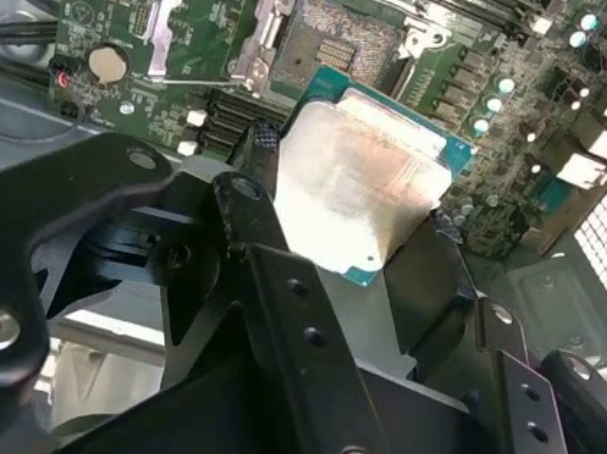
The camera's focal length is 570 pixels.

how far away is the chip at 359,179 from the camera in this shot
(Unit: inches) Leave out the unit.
5.6
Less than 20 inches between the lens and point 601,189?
yes
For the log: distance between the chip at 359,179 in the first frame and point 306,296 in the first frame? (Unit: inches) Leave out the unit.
2.5
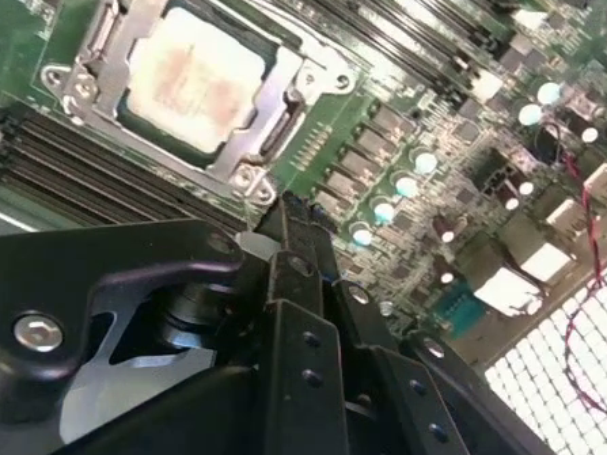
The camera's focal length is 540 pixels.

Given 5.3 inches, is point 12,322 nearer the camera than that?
yes
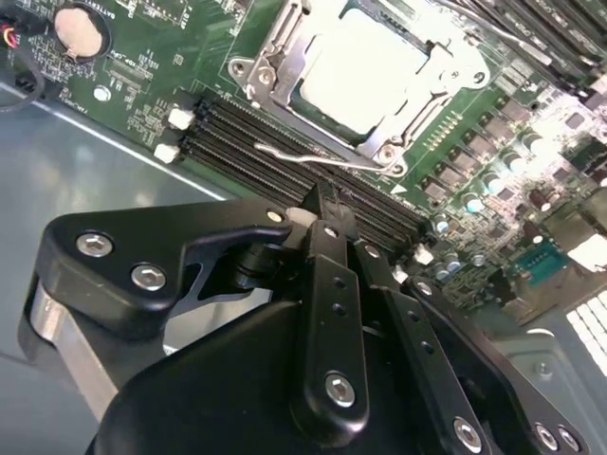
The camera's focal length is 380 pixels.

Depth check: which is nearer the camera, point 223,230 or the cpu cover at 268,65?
point 223,230
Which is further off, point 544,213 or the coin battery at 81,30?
point 544,213
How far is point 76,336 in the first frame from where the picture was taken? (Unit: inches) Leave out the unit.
8.9
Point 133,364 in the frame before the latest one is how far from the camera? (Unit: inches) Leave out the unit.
3.8
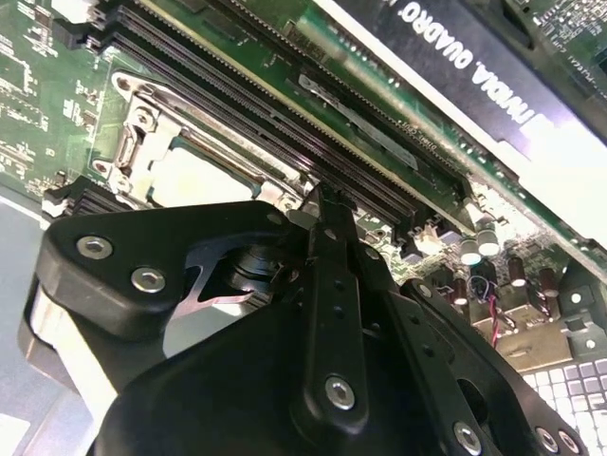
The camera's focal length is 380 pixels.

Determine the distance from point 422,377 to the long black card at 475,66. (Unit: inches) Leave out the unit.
2.2
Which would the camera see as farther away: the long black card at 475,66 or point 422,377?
point 422,377
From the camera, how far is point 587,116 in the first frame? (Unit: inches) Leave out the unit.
12.4
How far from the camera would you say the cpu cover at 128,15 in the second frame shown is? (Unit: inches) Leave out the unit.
7.3
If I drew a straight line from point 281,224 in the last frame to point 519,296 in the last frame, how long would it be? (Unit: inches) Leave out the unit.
5.1
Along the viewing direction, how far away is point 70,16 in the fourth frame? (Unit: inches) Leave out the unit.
4.4
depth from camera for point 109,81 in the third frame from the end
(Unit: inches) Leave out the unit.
7.7
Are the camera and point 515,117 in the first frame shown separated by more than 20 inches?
no
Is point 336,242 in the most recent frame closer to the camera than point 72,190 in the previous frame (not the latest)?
yes
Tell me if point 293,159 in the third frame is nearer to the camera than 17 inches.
yes
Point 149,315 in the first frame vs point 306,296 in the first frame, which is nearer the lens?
point 306,296 in the first frame
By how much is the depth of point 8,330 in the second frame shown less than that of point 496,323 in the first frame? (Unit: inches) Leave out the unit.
1.9
